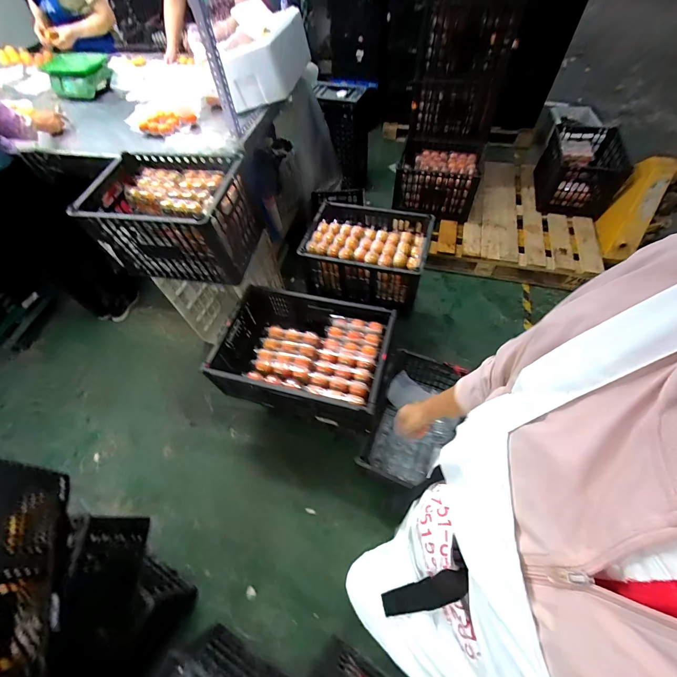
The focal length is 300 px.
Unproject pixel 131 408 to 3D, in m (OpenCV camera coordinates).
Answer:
(-0.993, 0.333, 1.454)

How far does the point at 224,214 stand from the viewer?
3.149 ft

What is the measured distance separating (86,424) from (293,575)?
47.20 inches

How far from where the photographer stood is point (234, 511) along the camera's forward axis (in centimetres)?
119.9

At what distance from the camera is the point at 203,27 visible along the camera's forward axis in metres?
0.885

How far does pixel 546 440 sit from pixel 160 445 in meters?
1.516

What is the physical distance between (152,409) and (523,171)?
230.4 cm

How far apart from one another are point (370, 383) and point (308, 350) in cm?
25.4

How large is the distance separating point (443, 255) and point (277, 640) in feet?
5.724

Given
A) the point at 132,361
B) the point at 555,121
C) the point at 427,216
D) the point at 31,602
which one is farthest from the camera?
the point at 555,121

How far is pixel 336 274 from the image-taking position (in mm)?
1215

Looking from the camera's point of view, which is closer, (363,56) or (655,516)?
(655,516)

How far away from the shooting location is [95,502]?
47.94 inches

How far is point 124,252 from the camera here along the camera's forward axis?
104.1cm

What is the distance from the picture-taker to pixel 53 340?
67.01 inches

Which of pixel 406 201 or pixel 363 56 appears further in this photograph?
pixel 363 56

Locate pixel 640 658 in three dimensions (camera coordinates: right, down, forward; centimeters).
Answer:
(14.4, 15.2, 14.5)

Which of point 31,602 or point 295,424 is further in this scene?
point 295,424

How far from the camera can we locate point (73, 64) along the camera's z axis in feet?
4.591

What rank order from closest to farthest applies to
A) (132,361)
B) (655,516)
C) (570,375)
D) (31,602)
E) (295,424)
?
1. (655,516)
2. (570,375)
3. (31,602)
4. (295,424)
5. (132,361)

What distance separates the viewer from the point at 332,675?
2.519 ft

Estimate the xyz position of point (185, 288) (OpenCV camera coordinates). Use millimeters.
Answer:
(-690, -224, 1371)

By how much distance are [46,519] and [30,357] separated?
1439mm
